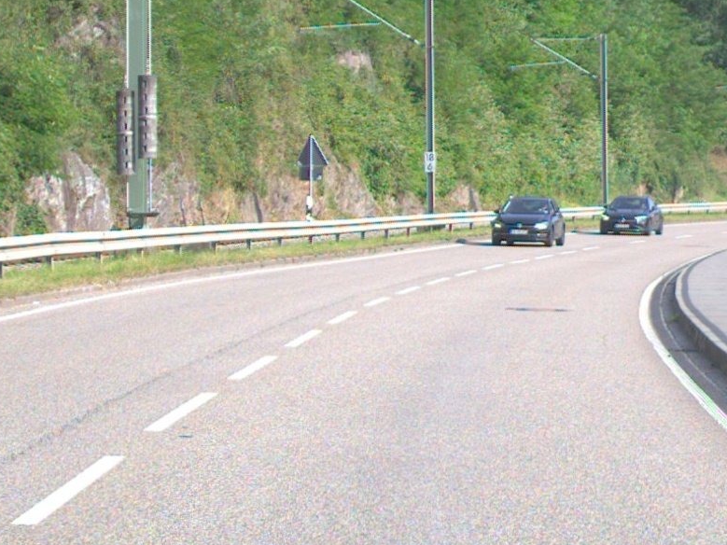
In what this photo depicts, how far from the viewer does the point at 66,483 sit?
16.9 metres

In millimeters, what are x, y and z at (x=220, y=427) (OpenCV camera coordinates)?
(-929, 1003, 20826)

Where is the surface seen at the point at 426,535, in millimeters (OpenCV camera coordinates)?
(285, 1194, 14626)

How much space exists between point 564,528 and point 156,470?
341cm

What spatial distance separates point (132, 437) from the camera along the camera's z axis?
1979 centimetres

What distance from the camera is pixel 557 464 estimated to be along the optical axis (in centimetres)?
1855

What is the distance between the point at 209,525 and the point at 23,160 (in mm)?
63812

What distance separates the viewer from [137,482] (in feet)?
55.6

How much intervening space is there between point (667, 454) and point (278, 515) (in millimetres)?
4632

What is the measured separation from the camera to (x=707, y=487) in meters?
17.4

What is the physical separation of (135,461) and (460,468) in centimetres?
186

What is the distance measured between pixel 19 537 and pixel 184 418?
23.9 feet

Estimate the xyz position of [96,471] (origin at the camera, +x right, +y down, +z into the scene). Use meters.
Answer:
(-1.46, 1.08, 17.58)

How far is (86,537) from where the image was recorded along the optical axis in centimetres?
1429

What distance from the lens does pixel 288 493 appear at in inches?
655

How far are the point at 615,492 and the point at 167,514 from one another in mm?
2800

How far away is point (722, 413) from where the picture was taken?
2318 cm

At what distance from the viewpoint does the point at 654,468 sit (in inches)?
724
